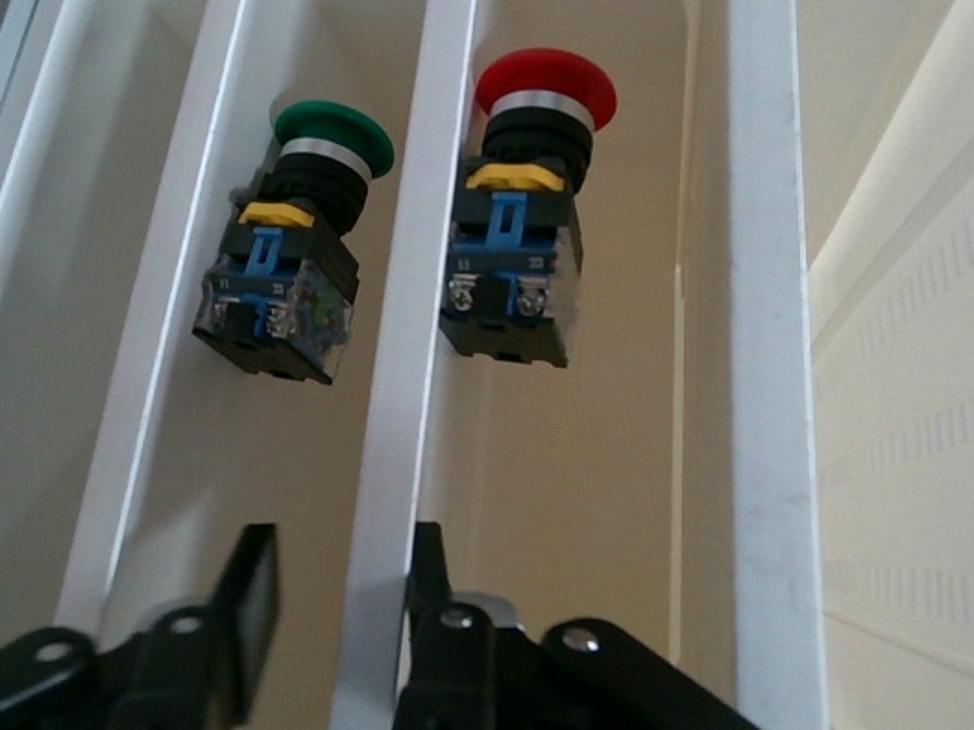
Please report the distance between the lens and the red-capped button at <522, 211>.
16.5 cm

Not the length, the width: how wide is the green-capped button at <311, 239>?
3.5 cm

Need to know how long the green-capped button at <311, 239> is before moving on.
7.9 cm

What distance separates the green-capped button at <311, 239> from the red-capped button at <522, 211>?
5.7 cm

